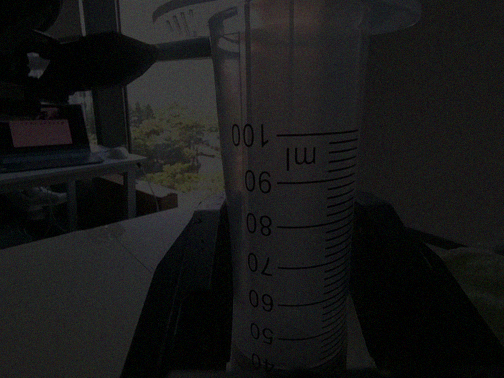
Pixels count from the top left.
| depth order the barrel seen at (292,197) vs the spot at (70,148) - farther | the spot at (70,148) |
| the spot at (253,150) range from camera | 0.065 m |
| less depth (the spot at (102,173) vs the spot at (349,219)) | the spot at (349,219) |
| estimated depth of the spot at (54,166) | 0.916 m |
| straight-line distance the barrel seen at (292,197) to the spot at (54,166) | 1.034 m |
